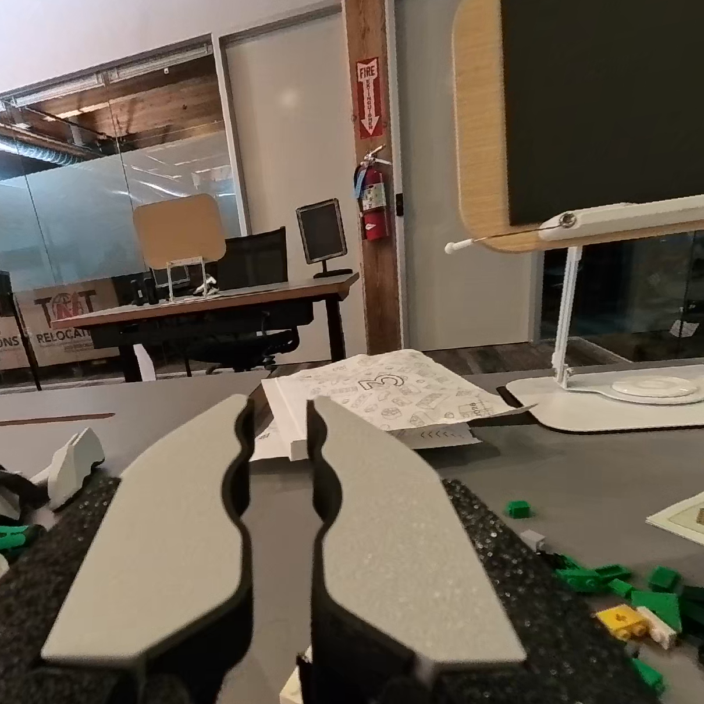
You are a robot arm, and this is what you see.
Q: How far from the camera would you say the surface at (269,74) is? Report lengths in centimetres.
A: 373.8 centimetres.
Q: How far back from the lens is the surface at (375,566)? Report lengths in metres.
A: 0.073 metres.
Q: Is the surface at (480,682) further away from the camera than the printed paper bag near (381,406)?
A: No.
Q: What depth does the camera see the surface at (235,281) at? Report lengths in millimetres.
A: 2791 millimetres.
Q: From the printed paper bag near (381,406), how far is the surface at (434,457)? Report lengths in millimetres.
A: 60 millimetres.
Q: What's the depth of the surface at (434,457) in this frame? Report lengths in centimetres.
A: 39.1 centimetres.
